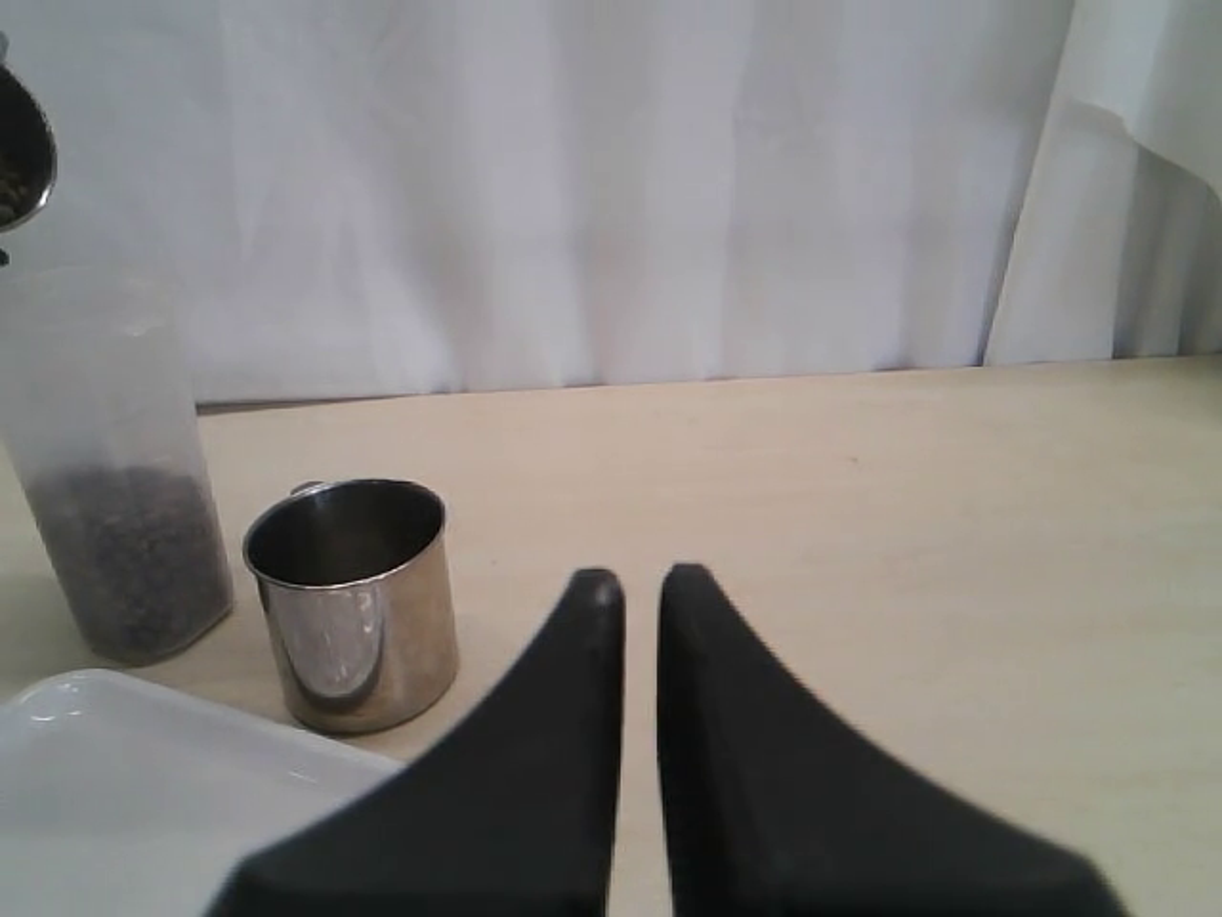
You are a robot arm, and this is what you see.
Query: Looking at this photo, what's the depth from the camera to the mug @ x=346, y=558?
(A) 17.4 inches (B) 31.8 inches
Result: A
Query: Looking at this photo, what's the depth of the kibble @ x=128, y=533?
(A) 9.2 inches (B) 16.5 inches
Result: B
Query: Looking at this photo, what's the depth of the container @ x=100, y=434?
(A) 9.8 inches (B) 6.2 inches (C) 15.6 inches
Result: C
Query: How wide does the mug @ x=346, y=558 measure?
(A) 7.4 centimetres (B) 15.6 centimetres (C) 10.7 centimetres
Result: A
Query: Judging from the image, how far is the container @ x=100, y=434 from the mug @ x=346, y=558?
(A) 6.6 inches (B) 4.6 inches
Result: B
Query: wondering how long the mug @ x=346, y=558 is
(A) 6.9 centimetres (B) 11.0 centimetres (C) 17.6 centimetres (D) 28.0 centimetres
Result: B
